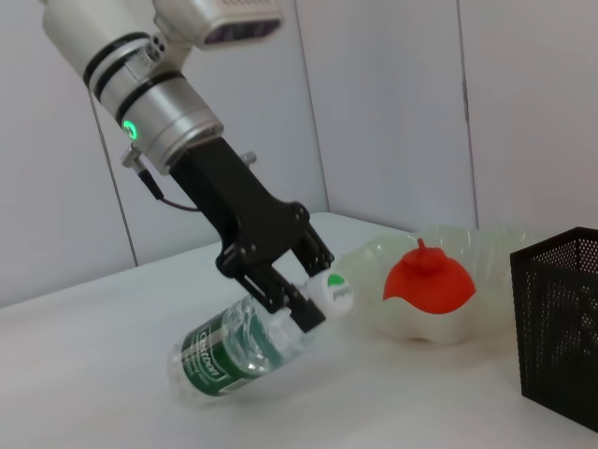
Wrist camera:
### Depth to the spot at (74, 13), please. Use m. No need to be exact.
roughly 0.36 meters

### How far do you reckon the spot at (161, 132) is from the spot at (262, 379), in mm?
roughly 242 millimeters

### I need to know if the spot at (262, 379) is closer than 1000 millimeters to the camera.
yes

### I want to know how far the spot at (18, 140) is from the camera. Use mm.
roughly 817 millimeters

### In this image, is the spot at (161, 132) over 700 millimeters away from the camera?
no

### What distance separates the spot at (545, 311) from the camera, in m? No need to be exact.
roughly 0.37 meters

